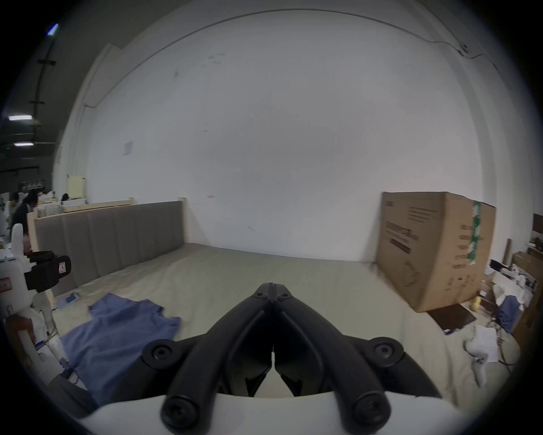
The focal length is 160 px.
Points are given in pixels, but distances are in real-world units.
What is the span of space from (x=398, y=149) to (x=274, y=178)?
0.947m

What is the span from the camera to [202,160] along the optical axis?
3.826 ft

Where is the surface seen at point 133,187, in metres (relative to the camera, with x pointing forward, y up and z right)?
(1.362, 0.341, -1.556)

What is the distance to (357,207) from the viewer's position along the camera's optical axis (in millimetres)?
988

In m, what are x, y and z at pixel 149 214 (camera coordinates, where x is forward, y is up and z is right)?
(0.855, 0.023, -0.794)

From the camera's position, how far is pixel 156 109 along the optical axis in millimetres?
1188

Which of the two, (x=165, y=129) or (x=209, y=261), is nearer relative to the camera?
(x=209, y=261)

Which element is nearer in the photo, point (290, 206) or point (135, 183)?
point (290, 206)

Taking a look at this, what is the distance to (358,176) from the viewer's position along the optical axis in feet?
3.139

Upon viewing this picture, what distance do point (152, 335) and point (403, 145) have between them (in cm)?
166.8

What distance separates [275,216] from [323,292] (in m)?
0.611

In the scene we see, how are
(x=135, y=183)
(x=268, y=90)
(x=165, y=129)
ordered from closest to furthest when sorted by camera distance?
(x=268, y=90)
(x=165, y=129)
(x=135, y=183)

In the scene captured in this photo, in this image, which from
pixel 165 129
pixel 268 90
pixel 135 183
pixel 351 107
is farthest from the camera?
pixel 135 183

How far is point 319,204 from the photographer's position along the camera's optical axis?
1038mm

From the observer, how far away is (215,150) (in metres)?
1.134

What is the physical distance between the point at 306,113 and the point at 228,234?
3.474 ft

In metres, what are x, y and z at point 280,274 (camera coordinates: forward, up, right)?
(0.820, -0.302, 0.050)

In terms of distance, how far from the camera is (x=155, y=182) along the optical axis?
4.214 feet

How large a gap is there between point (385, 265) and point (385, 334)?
1.886 ft

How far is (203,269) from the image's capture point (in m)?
0.818

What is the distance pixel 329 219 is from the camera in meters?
1.036

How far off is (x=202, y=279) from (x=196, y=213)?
690 mm

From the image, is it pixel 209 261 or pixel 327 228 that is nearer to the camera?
pixel 209 261
